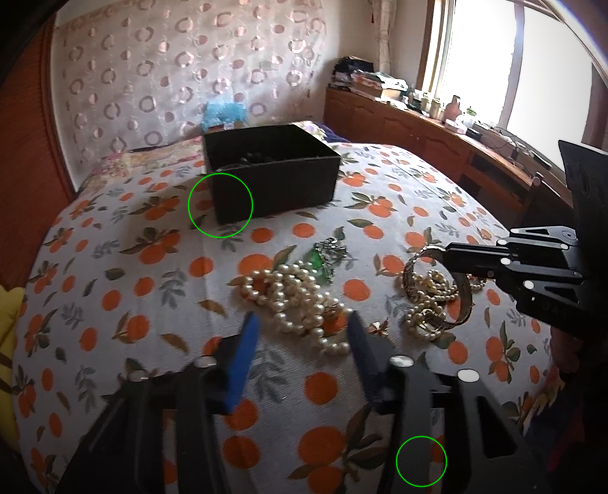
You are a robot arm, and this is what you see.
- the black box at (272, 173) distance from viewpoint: 0.6 ft
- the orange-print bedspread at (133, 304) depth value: 0.5 ft
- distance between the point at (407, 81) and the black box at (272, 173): 6.9 ft
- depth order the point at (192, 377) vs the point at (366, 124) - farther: The point at (366, 124)
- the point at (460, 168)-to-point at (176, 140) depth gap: 1.8 ft
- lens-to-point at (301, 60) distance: 4.9 ft
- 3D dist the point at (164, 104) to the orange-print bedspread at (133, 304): 6.5 ft
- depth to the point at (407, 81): 4.6 ft
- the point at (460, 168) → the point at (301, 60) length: 5.2 ft
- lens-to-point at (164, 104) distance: 4.3 ft
